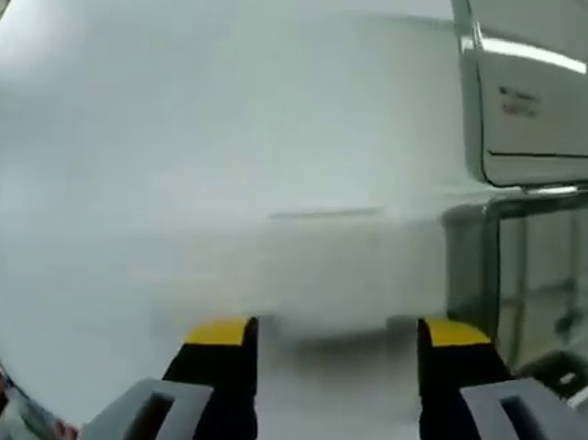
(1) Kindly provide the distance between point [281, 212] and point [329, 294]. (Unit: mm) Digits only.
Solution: 44
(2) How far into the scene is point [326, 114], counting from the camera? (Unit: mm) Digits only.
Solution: 128
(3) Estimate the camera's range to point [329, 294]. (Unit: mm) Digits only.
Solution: 128
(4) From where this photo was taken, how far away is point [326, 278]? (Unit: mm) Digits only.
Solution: 128
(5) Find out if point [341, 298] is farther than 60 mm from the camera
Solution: yes
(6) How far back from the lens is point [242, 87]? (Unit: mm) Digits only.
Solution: 132
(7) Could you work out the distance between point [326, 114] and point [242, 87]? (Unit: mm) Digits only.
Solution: 46
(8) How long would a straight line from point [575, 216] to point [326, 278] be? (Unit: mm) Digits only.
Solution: 165
